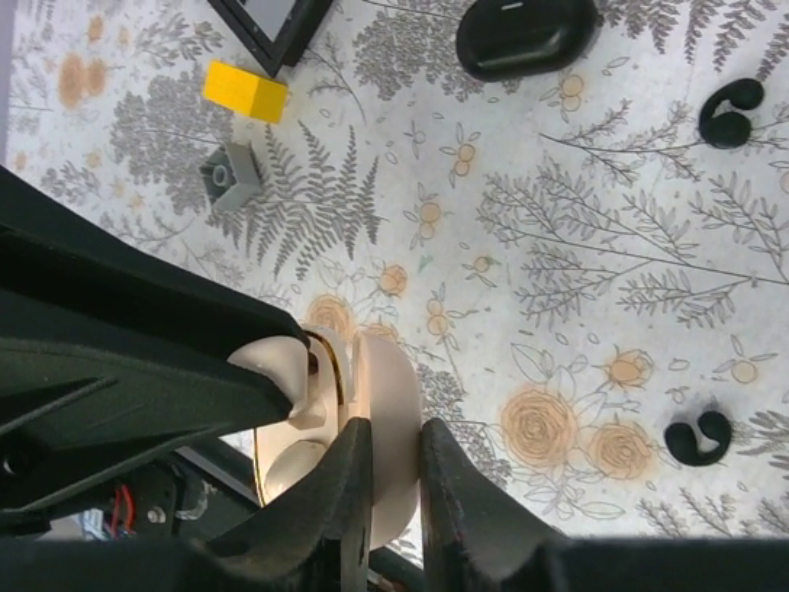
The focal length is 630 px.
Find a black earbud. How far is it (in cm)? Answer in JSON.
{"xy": [725, 129], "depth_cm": 24.7}
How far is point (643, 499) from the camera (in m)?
0.288
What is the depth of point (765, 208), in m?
0.250
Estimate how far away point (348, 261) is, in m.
0.379
